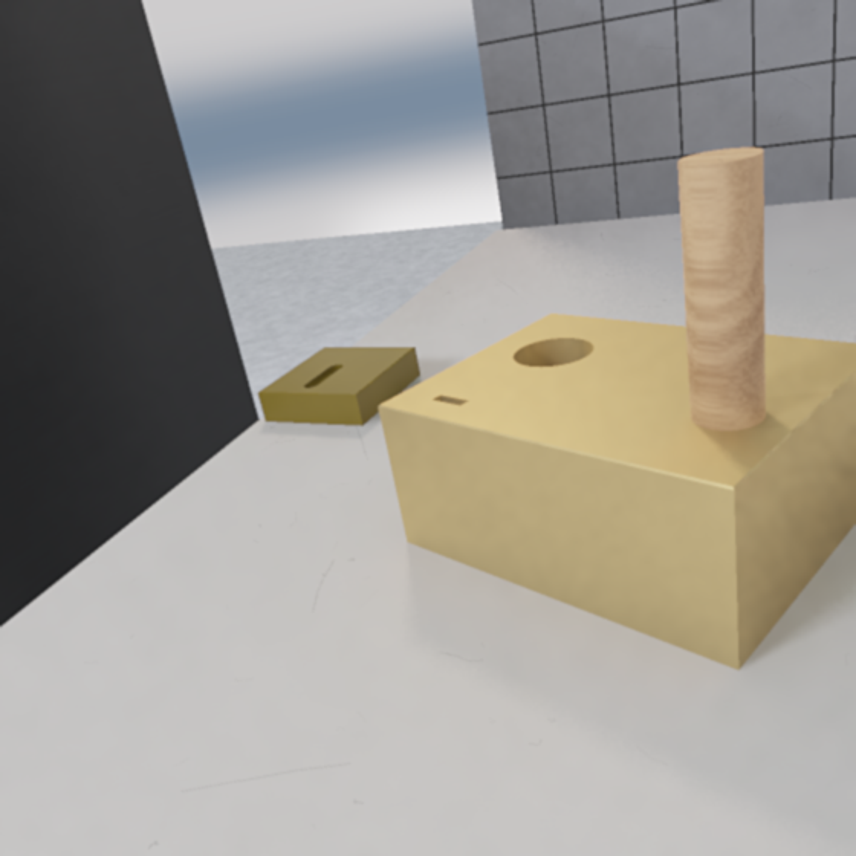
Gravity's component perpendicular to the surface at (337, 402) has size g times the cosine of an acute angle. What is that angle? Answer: Roughly 89 deg
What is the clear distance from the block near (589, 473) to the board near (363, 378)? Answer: Roughly 0.091 m
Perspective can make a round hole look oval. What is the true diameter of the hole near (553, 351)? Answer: Roughly 0.027 m
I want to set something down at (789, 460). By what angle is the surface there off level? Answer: Roughly 90 deg
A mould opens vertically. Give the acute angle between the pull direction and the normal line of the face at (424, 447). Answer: Roughly 90 deg
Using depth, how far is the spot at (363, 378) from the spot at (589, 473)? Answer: Roughly 0.200 m
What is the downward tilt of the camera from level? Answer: Roughly 24 deg
